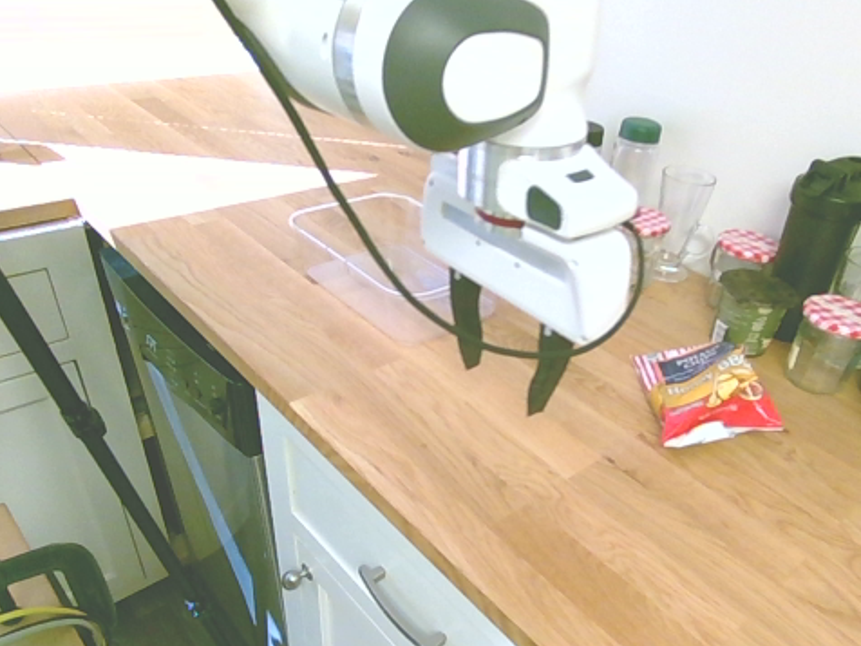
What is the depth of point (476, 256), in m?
0.551
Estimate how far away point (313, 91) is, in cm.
42.4
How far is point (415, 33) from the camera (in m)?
0.348
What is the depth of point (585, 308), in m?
0.477
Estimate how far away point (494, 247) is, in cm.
53.0
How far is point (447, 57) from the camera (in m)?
0.354
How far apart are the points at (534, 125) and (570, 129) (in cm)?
2.7
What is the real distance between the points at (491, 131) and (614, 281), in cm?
13.4
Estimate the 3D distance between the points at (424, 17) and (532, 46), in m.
0.066
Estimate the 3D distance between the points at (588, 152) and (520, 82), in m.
0.107
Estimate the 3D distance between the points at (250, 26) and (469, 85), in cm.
14.6
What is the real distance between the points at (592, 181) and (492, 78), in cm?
10.9
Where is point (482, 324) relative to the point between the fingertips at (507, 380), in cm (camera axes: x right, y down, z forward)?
-2.2, -4.9, 0.3
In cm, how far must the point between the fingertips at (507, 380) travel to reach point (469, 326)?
5.8
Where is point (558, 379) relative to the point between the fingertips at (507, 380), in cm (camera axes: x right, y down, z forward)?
4.0, 0.0, -4.4
